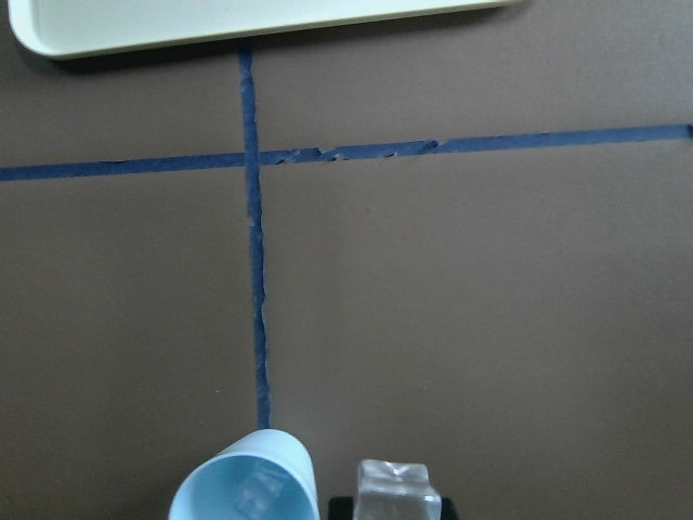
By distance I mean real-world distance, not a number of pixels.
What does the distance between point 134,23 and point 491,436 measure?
37.8cm

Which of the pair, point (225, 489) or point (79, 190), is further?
point (79, 190)

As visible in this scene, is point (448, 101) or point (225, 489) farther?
point (448, 101)

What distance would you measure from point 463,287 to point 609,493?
0.545 ft

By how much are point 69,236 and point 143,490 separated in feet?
0.595

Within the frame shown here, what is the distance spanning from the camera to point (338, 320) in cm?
34.2

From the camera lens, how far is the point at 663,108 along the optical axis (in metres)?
0.345

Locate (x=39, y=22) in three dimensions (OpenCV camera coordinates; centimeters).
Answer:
(-22.1, -17.0, 35.7)

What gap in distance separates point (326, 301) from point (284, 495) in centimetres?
12.9

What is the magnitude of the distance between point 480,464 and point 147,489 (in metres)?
0.225

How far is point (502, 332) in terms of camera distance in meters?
0.340

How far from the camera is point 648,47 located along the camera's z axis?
348mm

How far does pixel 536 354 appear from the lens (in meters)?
0.338

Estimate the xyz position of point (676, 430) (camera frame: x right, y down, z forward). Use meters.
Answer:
(0.219, 0.115, 0.333)

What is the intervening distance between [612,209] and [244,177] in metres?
0.254

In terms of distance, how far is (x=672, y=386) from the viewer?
1.099 feet

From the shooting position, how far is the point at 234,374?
342mm

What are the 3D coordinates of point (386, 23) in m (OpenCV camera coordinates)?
(0.027, -0.166, 0.353)

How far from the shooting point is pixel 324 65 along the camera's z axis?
0.352m

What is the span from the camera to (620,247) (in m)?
0.341
